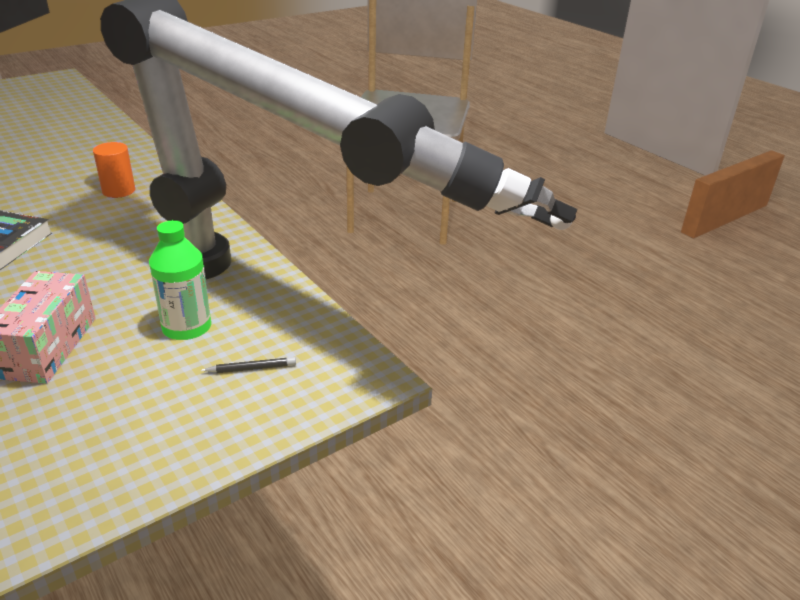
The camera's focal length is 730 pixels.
**how far away is the pen near column 252, row 365 from the camera in this shot**
867 millimetres

**Along the camera's depth axis, how much farther is point column 714, row 0 than the box near column 43, row 325?**
2382 millimetres

**Of the cylinder near column 114, row 169 and the bottle near column 179, row 284, which has the smaller depth?**
The bottle

**does point column 47, row 306 sit further than 500 millimetres away from the lens
Return a boolean.**
True

**Give the range difference of point column 618, row 521 relative to point column 39, row 222.**
703 millimetres

**What's the camera depth reading for point column 42, row 295?**
867 millimetres

